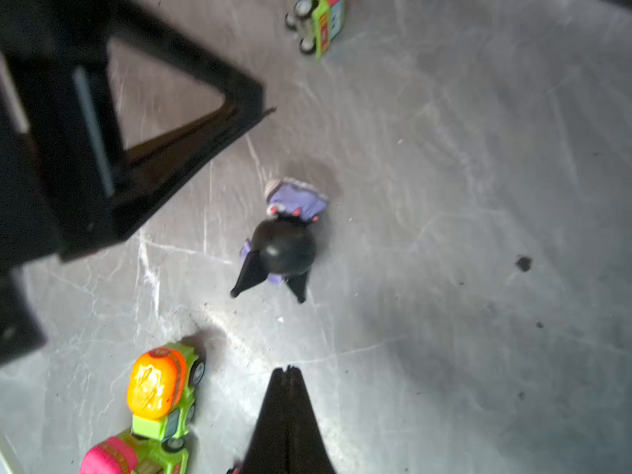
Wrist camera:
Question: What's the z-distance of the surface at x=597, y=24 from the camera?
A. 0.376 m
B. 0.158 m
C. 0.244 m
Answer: B

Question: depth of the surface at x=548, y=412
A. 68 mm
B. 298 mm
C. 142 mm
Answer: C

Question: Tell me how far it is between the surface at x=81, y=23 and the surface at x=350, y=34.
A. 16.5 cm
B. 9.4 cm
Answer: A

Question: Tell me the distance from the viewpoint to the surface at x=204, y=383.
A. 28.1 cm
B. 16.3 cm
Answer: B

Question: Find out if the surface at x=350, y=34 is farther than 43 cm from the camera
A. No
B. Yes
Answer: A

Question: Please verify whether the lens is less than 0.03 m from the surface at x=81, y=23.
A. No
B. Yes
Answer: A

